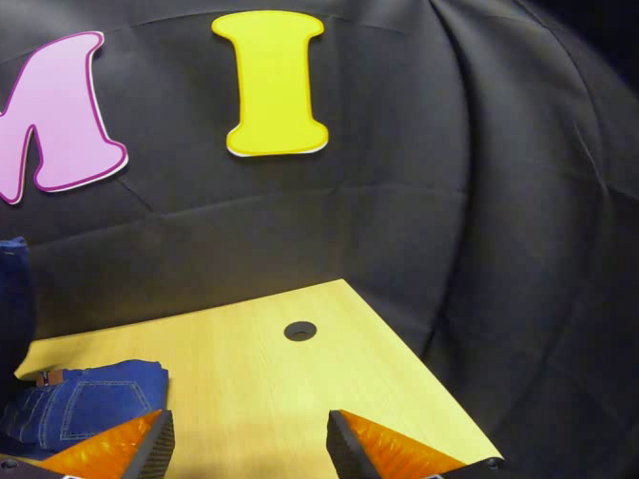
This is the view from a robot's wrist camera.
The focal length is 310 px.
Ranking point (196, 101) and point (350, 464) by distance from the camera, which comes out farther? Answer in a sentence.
It's point (196, 101).
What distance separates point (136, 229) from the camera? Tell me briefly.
Around 0.413 meters.
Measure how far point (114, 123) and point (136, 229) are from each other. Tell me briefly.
~0.197 meters
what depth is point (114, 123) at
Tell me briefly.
0.342 meters.
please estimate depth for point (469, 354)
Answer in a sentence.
The depth is 0.540 meters.
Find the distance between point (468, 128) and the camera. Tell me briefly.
About 0.519 meters.
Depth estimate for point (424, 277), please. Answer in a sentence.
The camera is 0.624 meters from point (424, 277).
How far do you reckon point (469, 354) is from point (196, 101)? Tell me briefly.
Best guess: 0.710 meters.
